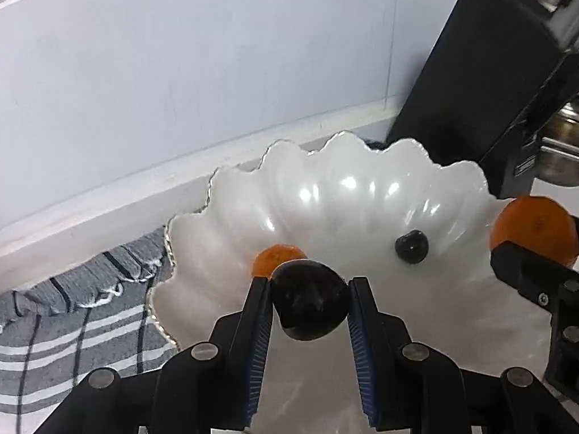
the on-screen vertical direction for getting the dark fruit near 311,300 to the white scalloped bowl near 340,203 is up
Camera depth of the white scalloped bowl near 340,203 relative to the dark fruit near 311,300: farther.
